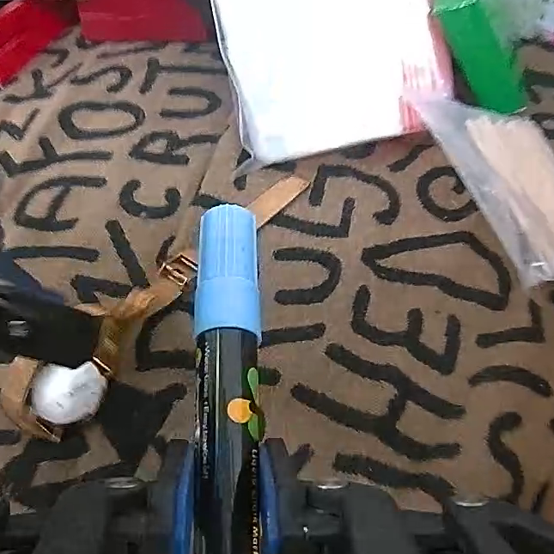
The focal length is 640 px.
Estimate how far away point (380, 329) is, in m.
0.215
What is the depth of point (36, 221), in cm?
25.7
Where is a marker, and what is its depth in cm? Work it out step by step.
Position in the image: (226, 283)
Edge pixels: (197, 416), (262, 417)
Apparent span = √((262 − 197)² + (417 − 416)²) = 65 px
Real span ≈ 1.4 cm
Distance = focal length × real span ÷ apparent span = 640 × 1.4 ÷ 65 = 13.8 cm
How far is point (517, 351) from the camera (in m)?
0.205
